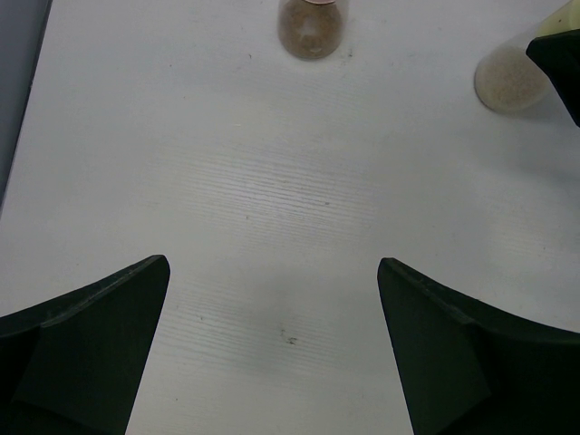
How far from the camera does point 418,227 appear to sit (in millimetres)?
329

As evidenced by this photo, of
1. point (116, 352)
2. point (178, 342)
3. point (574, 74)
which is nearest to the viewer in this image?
point (116, 352)

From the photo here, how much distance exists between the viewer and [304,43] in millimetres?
322

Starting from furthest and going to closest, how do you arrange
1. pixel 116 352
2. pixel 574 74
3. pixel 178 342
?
pixel 178 342 → pixel 574 74 → pixel 116 352

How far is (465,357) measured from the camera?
3.07 inches

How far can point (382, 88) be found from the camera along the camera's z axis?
335mm

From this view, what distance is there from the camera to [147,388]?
0.315 metres

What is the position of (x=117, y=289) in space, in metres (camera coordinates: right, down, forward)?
(-0.050, 0.019, 0.105)

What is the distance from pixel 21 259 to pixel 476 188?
42.6 centimetres

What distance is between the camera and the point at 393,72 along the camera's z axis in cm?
33.6

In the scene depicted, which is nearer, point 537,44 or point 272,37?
point 537,44

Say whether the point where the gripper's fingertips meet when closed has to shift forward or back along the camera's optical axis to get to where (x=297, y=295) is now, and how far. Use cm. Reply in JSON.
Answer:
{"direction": "forward", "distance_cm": 17.4}

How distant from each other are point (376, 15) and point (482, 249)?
24.5cm

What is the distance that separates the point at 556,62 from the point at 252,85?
23.7 centimetres

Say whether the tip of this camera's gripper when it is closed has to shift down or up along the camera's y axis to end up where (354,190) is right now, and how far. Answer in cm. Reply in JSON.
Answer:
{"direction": "up", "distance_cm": 4.8}

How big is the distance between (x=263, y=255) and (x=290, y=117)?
0.429ft

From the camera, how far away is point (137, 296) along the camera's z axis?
0.388 feet

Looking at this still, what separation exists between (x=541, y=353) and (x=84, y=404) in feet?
0.328

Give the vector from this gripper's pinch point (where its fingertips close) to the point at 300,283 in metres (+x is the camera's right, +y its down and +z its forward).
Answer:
(0.019, 0.037, 0.174)

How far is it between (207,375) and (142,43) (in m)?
0.314

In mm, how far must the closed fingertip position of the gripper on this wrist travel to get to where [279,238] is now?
176

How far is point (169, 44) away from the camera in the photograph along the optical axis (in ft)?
1.089

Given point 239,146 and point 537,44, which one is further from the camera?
point 239,146

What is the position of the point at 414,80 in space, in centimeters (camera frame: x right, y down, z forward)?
(12.4, -13.7, 33.6)

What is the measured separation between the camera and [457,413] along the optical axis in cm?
8.2

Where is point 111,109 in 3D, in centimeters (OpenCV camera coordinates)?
(-16.2, -10.7, 32.8)
